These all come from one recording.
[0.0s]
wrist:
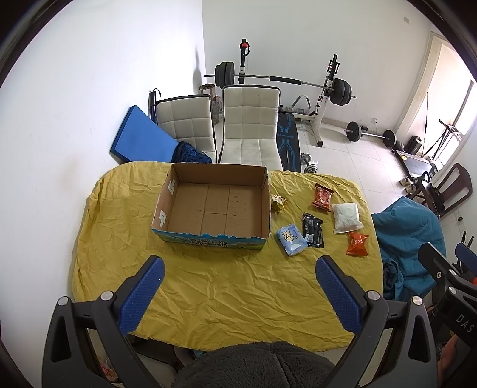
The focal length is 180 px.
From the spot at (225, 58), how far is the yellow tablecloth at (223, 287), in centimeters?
~234.7 centimetres
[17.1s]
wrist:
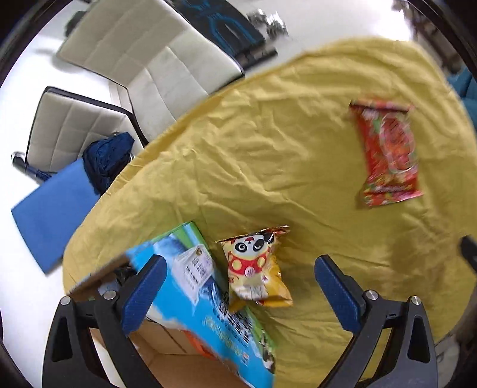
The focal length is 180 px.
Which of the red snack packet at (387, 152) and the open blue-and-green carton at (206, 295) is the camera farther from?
The open blue-and-green carton
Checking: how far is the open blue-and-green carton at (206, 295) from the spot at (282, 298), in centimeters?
~7.3 centimetres
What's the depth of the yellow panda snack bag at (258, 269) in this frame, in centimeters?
~16.1 centimetres
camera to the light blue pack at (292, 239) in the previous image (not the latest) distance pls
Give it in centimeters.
~56.6 centimetres
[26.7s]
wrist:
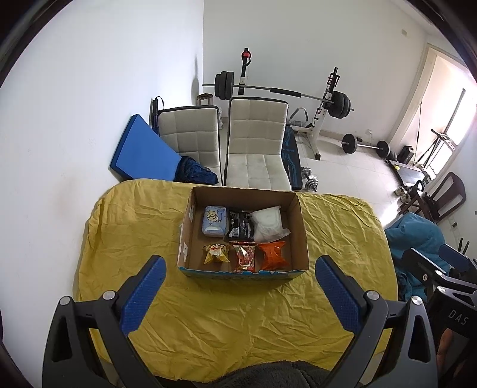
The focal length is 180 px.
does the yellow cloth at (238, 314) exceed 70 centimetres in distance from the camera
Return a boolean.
False
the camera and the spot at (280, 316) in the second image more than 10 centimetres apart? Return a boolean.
True
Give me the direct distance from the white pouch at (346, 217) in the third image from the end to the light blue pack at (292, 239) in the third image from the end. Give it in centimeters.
~22.9 centimetres
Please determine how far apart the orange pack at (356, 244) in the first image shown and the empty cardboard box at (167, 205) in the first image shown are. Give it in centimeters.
~67.6 centimetres
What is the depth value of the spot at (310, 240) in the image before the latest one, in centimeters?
~17.8 centimetres
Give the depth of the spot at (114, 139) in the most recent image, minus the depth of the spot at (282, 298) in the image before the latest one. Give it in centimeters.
45.8 centimetres
